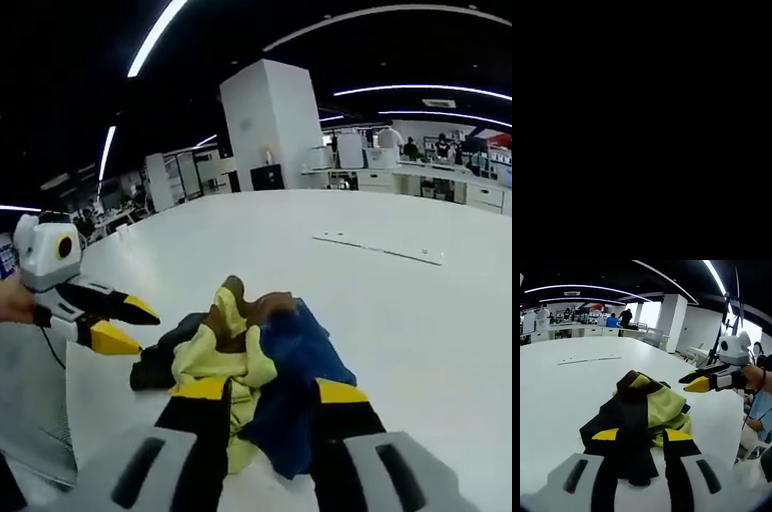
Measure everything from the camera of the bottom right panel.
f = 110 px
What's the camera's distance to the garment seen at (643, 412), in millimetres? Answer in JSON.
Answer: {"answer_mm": 161}
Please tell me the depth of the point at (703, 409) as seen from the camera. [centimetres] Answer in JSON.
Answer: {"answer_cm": 29.4}
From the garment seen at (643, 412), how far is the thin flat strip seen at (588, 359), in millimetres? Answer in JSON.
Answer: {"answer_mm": 378}
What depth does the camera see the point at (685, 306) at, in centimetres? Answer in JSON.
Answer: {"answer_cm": 366.3}
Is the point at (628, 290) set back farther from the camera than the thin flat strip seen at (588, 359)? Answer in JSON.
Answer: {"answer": true}
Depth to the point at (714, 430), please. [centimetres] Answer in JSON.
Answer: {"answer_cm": 22.4}
